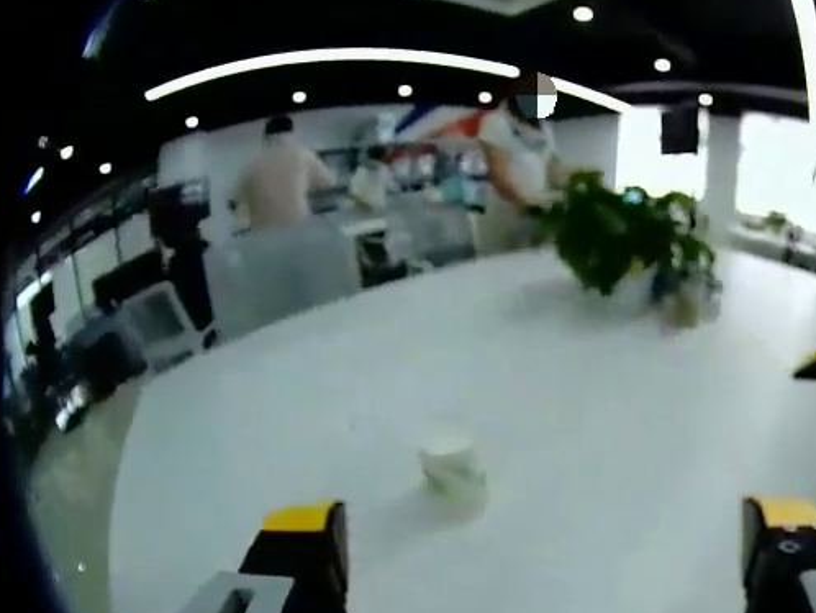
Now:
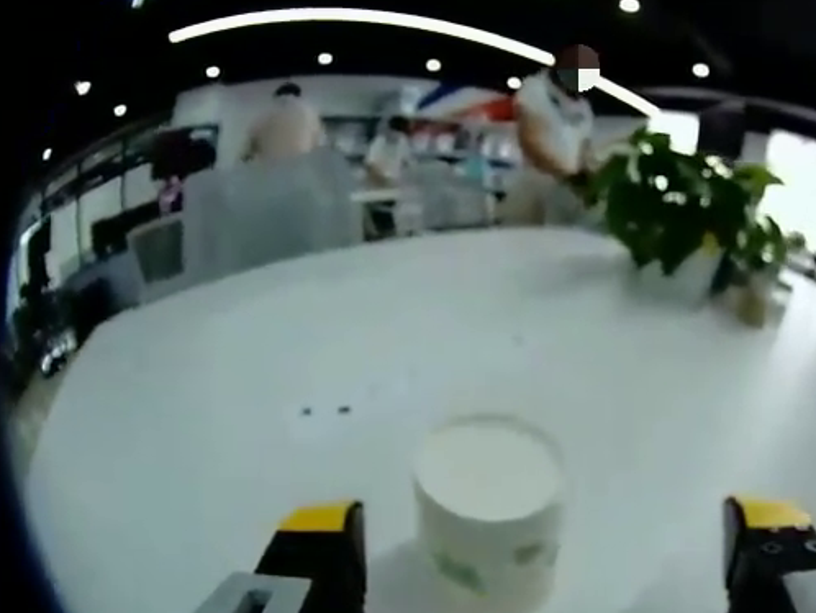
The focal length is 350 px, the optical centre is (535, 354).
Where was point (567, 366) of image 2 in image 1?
[518, 381]
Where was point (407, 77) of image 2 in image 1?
[381, 105]
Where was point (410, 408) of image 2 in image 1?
[416, 420]
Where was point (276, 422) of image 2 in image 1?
[332, 438]
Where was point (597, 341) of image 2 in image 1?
[542, 360]
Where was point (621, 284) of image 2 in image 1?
[576, 303]
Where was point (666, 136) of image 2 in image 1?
[599, 174]
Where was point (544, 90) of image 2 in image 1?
[505, 123]
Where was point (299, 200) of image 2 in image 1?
[304, 260]
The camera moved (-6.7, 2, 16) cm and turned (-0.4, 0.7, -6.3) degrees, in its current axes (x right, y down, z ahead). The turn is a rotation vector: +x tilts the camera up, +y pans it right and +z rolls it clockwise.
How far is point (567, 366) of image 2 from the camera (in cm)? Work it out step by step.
Same point in image 1: (518, 381)
Lens distortion: small
With the camera's turn undone = (518, 381) rotated by (0.4, -0.7, 6.3) degrees = (511, 376)
Parallax in x = 511 - 567 = -56 px
Pixels from centre = 511 - 535 = -24 px
Depth = (focal length · move right - pixels from centre · move ahead) / parallax = (350 · (-6.7) - (-24) · 16) / (-56) = (-2345 - (-384)) / (-56) = -1961 / (-56) = 35.0 cm
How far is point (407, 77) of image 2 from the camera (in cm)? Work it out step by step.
Same point in image 1: (381, 105)
Lens distortion: too large to triangulate
Estimated depth ≈ 336.1 cm
